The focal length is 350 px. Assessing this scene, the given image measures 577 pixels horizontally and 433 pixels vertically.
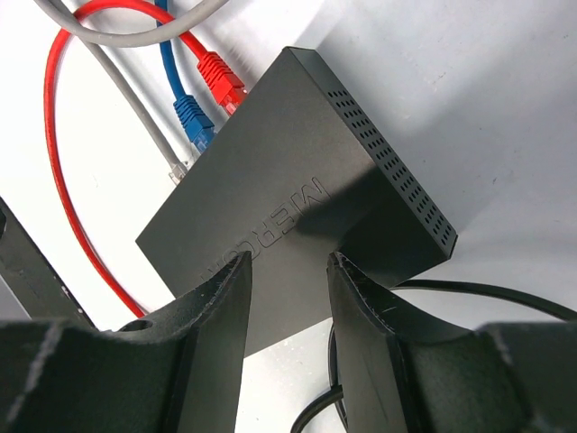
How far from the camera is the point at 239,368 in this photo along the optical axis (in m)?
0.12

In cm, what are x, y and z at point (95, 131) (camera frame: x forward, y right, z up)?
(24.9, -14.1, 6.2)

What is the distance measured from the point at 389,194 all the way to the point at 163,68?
14.9cm

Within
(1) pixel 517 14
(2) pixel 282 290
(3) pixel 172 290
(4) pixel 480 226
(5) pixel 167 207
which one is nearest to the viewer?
(1) pixel 517 14

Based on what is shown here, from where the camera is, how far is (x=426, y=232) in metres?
0.13

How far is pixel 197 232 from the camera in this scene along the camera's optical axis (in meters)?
0.19

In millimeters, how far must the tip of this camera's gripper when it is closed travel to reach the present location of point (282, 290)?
29

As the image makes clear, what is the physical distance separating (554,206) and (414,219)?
0.05 metres

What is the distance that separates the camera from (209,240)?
188 millimetres

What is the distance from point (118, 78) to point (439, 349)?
0.22m

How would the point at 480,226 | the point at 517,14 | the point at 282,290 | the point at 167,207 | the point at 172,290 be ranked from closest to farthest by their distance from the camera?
the point at 517,14 < the point at 480,226 < the point at 282,290 < the point at 167,207 < the point at 172,290

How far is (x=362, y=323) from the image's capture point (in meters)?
0.08

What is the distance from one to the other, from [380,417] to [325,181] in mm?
88

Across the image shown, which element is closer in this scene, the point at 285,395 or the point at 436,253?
the point at 436,253

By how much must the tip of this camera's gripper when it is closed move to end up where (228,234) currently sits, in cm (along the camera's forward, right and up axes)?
(3.0, -3.1, 0.9)

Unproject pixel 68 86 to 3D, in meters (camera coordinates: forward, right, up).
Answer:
(0.248, -0.160, 0.095)

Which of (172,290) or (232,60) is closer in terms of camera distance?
(232,60)

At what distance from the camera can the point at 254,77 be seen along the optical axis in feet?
0.56

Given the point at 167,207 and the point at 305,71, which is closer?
the point at 305,71

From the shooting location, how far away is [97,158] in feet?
0.85

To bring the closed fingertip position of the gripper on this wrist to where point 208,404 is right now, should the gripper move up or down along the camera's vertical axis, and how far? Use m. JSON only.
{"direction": "down", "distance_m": 0.024}

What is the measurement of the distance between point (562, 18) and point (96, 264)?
13.26 inches

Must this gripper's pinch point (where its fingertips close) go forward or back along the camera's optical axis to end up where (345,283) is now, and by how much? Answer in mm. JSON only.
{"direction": "back", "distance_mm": 42}

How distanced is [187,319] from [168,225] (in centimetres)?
13.3

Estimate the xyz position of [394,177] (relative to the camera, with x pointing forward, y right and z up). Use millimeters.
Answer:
(133, 38, 16)

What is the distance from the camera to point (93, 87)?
234mm

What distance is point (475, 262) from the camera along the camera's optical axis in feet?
0.48
